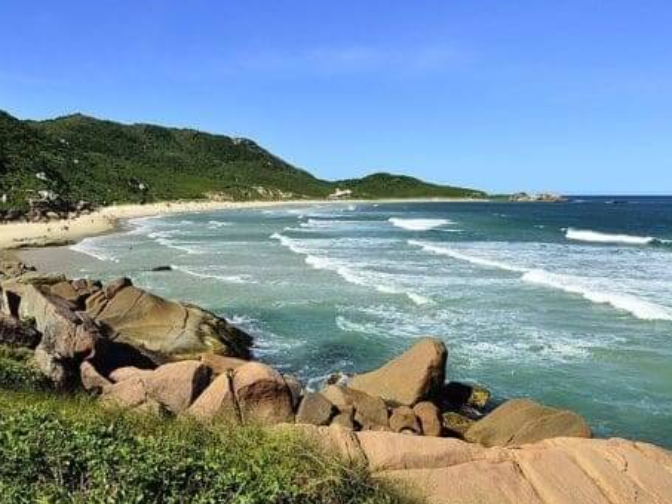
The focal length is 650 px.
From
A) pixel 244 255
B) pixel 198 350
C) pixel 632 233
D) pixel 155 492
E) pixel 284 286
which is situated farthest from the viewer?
pixel 632 233

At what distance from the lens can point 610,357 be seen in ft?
66.0

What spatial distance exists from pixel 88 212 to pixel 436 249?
4276 cm

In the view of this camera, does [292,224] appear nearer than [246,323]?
No

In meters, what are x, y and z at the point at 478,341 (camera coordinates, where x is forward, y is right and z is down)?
(21.99, 4.80, 3.07)

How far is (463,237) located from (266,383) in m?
53.7

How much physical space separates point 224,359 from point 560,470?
30.8 feet

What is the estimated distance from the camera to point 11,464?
642cm

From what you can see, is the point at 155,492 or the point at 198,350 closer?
the point at 155,492

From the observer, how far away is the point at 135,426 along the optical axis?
9.16m

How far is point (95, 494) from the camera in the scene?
579 centimetres

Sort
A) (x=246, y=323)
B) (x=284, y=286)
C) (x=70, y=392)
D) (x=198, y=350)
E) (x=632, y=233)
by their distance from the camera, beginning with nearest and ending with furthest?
(x=70, y=392), (x=198, y=350), (x=246, y=323), (x=284, y=286), (x=632, y=233)

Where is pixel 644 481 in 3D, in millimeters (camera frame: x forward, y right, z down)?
(9555, 4533, 3386)

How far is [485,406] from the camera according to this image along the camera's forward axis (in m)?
16.2

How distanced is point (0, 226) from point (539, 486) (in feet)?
173

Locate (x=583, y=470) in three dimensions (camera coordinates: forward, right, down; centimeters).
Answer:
(973, 372, 330)

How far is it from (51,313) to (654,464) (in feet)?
44.1

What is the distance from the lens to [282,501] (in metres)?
6.57

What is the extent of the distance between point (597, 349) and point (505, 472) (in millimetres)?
13039

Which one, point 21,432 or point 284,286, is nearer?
point 21,432

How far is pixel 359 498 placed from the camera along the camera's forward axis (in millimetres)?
7339

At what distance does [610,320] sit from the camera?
81.7 ft

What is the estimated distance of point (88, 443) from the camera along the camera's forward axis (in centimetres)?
709
